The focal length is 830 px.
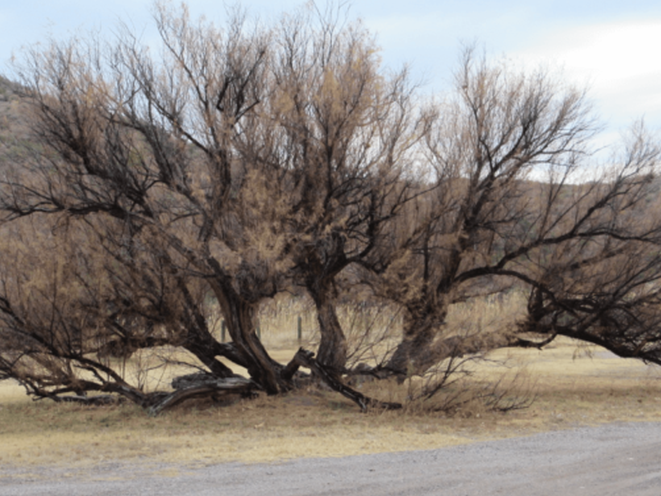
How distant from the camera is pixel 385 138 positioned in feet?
52.3

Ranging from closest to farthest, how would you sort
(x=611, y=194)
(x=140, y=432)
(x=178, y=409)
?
(x=140, y=432), (x=178, y=409), (x=611, y=194)

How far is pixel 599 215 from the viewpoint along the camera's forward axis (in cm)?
1960

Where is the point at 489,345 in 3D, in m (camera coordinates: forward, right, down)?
(18.24, 3.44, 2.12)

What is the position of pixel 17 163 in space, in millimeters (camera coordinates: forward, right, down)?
(16309, -6226, -1679)

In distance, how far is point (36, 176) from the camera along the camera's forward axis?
15.5 m

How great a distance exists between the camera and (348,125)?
1504 cm

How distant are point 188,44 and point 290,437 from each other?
24.6 ft

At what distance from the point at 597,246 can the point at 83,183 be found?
12367 mm

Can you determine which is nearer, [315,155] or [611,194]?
[315,155]

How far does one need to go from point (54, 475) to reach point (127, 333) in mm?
6992

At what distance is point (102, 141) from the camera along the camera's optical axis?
15065 mm

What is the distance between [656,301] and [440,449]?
10550 millimetres

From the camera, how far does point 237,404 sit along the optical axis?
53.7 feet

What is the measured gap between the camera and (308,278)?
1632 cm

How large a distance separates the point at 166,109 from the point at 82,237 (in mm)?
3178

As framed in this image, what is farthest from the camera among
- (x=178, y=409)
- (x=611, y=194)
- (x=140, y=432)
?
(x=611, y=194)

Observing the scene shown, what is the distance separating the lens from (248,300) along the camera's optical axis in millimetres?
15847

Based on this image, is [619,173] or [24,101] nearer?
[24,101]

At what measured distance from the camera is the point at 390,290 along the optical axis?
1741cm

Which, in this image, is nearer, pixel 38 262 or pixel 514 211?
pixel 38 262

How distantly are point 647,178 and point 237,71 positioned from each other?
33.3 feet

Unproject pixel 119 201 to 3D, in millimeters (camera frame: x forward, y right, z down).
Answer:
(15375, -3947, -861)
